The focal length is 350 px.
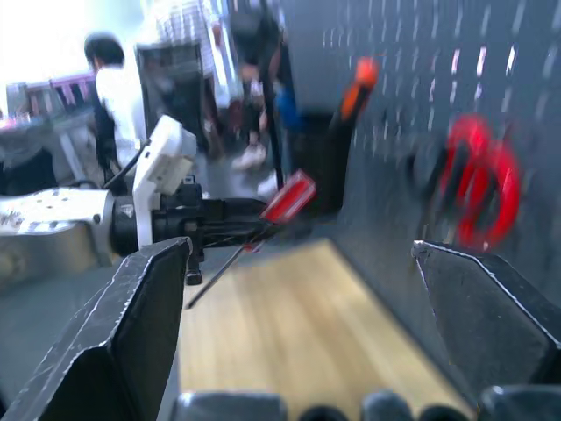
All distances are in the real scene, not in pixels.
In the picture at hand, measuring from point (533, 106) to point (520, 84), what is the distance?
0.057 ft

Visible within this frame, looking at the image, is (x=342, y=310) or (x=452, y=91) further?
(x=342, y=310)

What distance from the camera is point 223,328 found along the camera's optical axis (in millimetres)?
494

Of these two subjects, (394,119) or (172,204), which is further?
(394,119)

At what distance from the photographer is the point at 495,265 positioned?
0.077 meters

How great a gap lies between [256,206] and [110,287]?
0.237m

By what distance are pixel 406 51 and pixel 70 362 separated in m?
0.357

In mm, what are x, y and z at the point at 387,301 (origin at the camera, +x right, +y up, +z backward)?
(161, -131, -498)

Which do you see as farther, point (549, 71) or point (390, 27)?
point (390, 27)

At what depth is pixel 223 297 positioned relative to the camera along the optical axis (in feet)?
1.830

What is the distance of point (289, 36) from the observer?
24.27 inches

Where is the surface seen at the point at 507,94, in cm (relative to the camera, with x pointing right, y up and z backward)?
(16.1, 8.1, -23.7)

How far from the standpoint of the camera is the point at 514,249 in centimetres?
25.6

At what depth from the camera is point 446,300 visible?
8.9 centimetres

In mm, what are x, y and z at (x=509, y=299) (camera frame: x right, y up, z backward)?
(46, -17, -67)

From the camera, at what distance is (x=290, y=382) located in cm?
39.9

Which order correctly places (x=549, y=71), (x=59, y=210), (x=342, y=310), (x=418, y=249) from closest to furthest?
(x=418, y=249), (x=549, y=71), (x=59, y=210), (x=342, y=310)

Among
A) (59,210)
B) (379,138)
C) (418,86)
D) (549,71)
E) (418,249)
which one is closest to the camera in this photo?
(418,249)

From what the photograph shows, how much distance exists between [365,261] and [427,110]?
0.284 m

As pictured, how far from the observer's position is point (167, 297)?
82 mm

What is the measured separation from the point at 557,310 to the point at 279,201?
0.807 ft

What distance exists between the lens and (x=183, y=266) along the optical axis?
0.325ft
